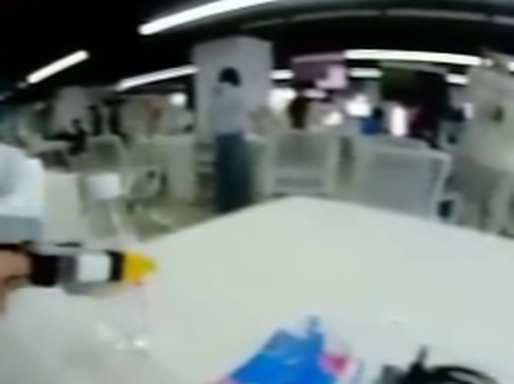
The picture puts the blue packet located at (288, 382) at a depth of 0.30 meters.
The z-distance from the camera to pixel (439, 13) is 4.42 meters.
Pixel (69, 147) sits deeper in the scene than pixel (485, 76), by 2.81 meters.
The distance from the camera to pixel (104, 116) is 5.30 meters.
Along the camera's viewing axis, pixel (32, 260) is 0.25 meters out.
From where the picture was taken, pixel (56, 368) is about 0.34 meters away.
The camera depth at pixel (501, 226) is 2.34 meters.
